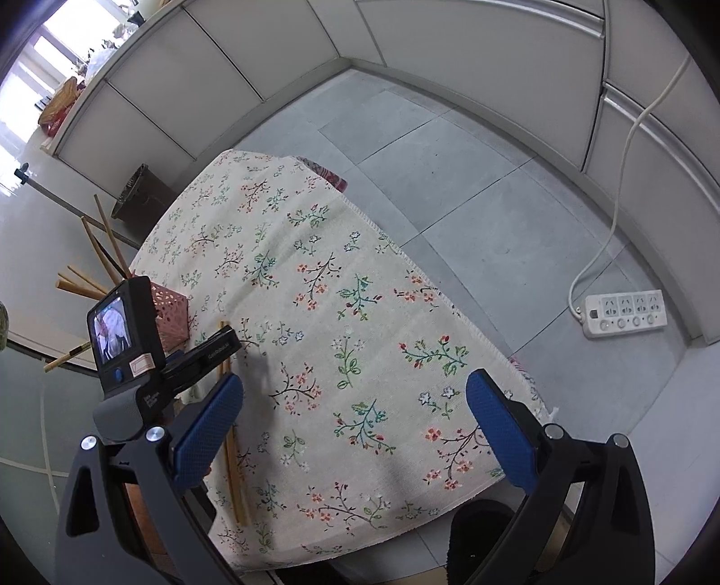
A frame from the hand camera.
1. how far between the holder seen at (173, 310) and the point at (232, 227)
No need to be exact.
About 15cm.
2. What depth does the camera see the dark waste bin seen at (139, 198) at? No need to be exact.
About 78cm.
3. What's the distance between the point at (572, 391) and the dark waste bin seen at (139, 198)? No need to be exact.
About 139cm.
4. Estimate depth: the holder seen at (173, 310). No need to be exact.
About 33cm.
5. The point at (232, 227) or the point at (298, 364), which one's closer?
The point at (298, 364).
